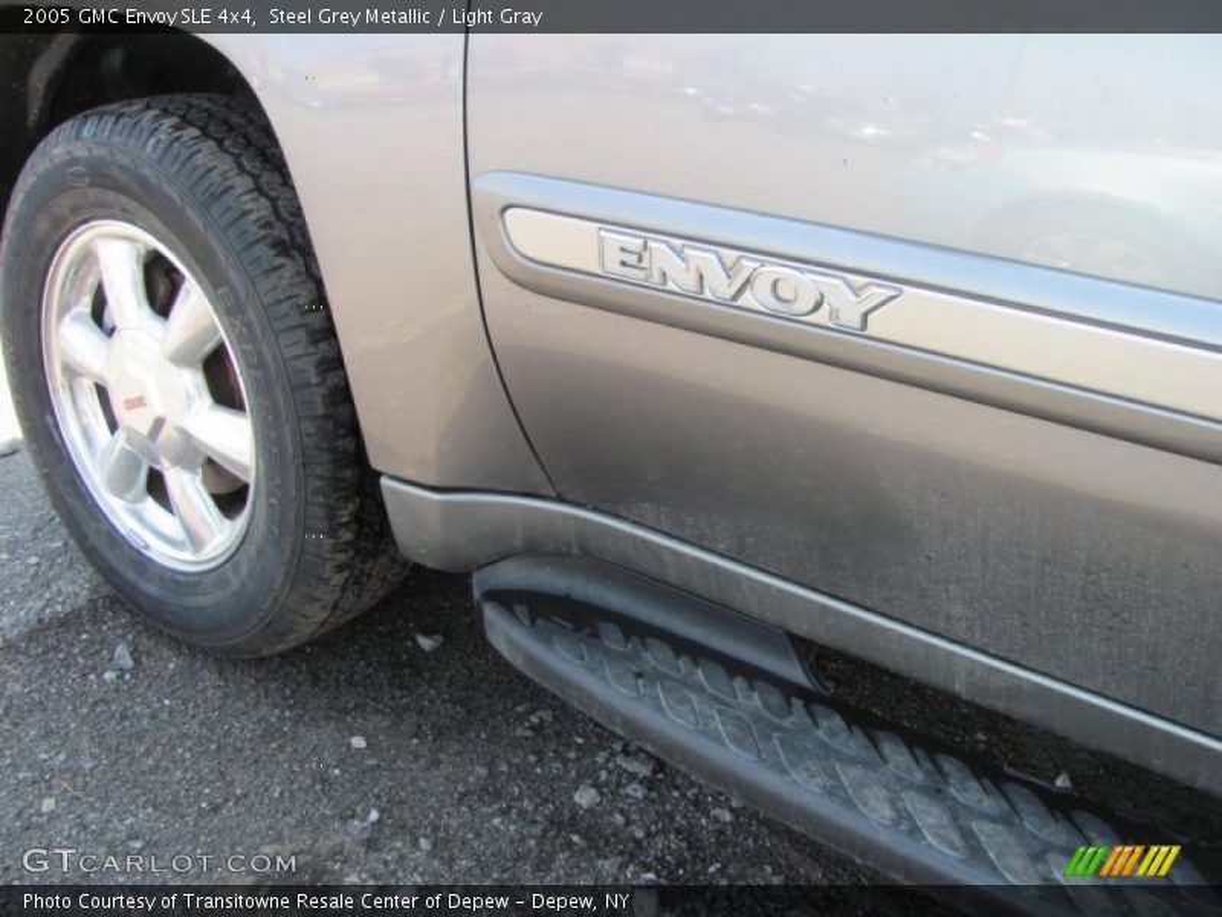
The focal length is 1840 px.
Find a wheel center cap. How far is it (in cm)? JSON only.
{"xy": [144, 385], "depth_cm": 235.7}
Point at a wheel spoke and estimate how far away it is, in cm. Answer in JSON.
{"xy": [122, 280], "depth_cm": 233.6}
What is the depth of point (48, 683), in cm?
249.9
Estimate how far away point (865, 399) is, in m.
1.799
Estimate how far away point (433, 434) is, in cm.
211.4
